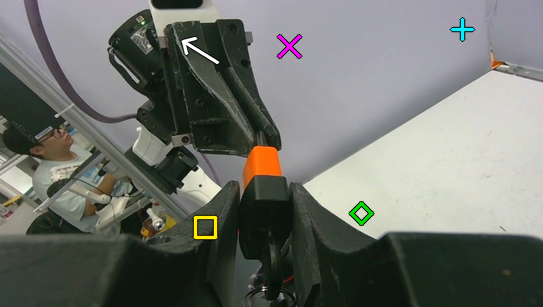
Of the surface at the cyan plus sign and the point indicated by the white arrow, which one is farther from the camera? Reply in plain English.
Of the point indicated by the white arrow and the surface at the cyan plus sign, the one farther from the camera is the surface at the cyan plus sign.

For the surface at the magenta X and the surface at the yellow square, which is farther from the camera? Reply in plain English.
Of the surface at the magenta X and the surface at the yellow square, the one with the larger depth is the surface at the magenta X.

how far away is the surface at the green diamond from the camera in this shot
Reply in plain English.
From where the picture was taken, the surface at the green diamond is about 659 millimeters away.

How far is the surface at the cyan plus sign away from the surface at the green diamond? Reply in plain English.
The direct distance between the surface at the cyan plus sign and the surface at the green diamond works out to 586 millimeters.

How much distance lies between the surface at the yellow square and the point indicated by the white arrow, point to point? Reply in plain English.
Taking depth into account, the surface at the yellow square and the point indicated by the white arrow are 158 millimeters apart.

